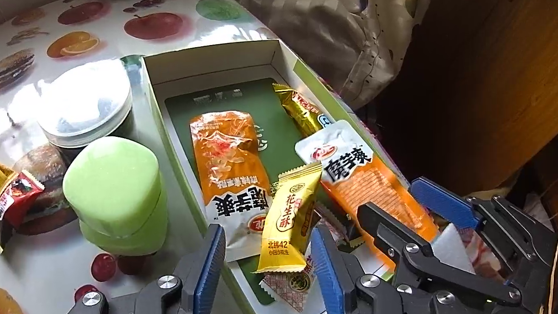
Measured horizontally, which side edge of the photo is a shorter distance from the green jar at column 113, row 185: left or right?
Answer:
left
Cutting a strip off one side of this photo to lose the yellow peanut-crisp packet at column 287, row 228 but keep the green jar, which side should I cut, left or right?
Answer:
right
